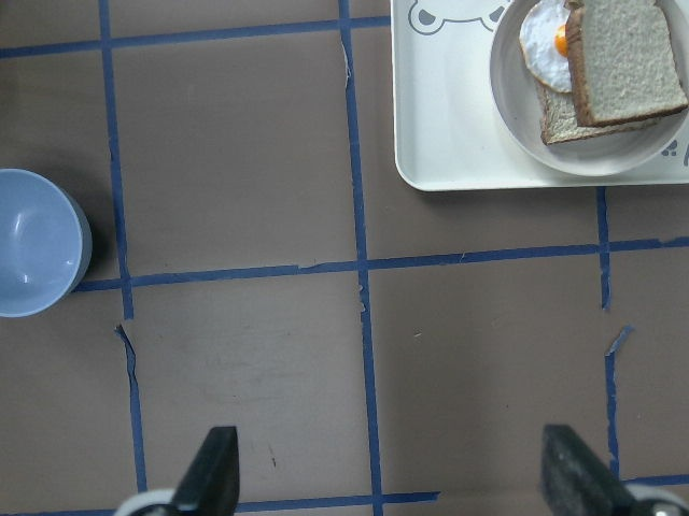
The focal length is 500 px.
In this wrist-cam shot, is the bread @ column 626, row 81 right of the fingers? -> Yes
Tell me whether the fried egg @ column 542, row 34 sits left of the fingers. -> No
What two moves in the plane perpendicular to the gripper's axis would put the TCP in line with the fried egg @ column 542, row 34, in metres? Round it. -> Right by 0.17 m, then up by 0.24 m
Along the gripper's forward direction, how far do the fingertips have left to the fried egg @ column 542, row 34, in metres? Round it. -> Around 0.33 m
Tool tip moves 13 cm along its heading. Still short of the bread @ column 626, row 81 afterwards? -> Yes
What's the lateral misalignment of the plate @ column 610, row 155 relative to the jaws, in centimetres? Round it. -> Right by 24 cm
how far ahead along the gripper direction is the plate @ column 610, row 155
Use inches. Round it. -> Around 13 in
